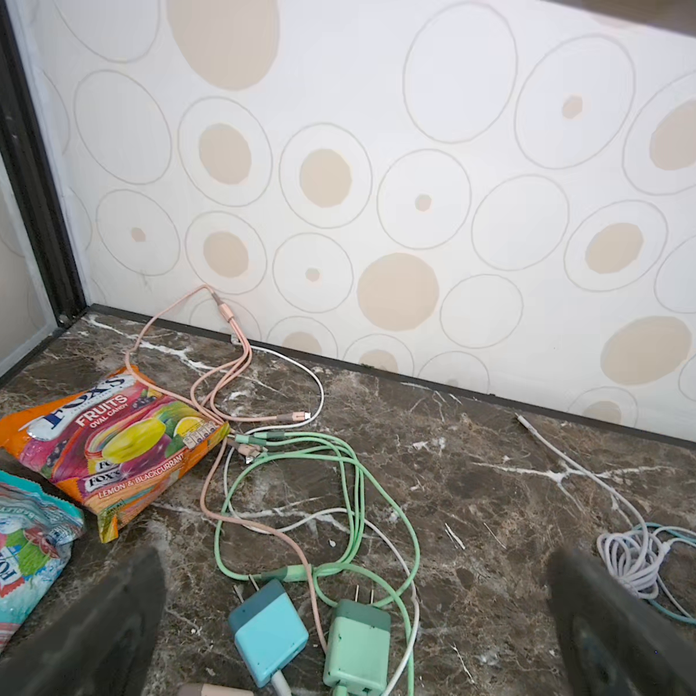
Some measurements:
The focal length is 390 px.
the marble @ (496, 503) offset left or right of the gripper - right by 6.0 in
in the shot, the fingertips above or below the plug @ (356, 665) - above
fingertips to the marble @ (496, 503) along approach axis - 9.2 in
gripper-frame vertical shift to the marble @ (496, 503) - down by 9.1 in
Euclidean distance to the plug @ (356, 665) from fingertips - 8.7 in
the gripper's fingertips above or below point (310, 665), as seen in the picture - above
